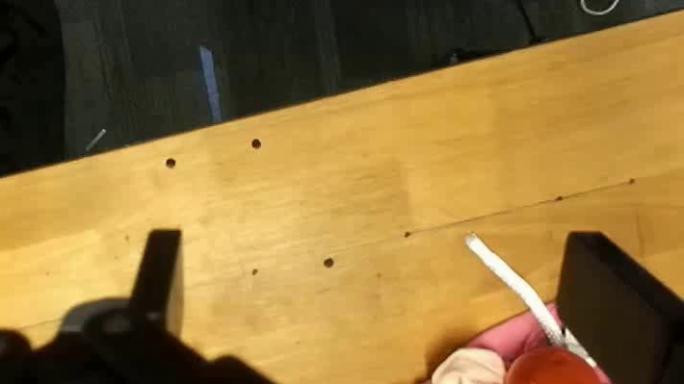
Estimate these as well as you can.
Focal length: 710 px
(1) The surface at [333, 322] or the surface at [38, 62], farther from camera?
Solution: Comparing the surface at [38, 62] and the surface at [333, 322], the more distant object is the surface at [38, 62].
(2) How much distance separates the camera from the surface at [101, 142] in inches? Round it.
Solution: From the lens, the surface at [101, 142] is about 61 in away.
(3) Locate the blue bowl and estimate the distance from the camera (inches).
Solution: This image doesn't seem to have a blue bowl in it.
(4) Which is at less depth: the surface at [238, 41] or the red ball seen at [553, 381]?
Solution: Between the red ball seen at [553, 381] and the surface at [238, 41], the nearer to the camera turns out to be the red ball seen at [553, 381].
